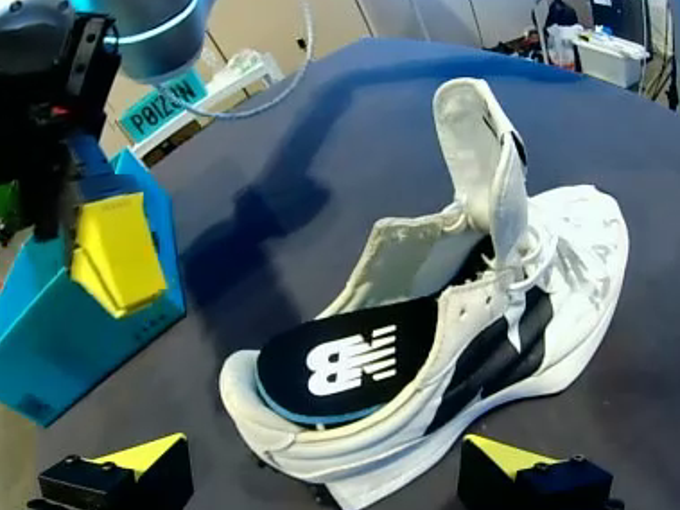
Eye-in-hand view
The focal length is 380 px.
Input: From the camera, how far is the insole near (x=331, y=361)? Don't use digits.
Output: Seventeen centimetres.
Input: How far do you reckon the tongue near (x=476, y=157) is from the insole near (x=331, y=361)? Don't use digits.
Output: Twelve centimetres.
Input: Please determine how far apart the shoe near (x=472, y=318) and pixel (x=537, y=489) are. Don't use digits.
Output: Ten centimetres.
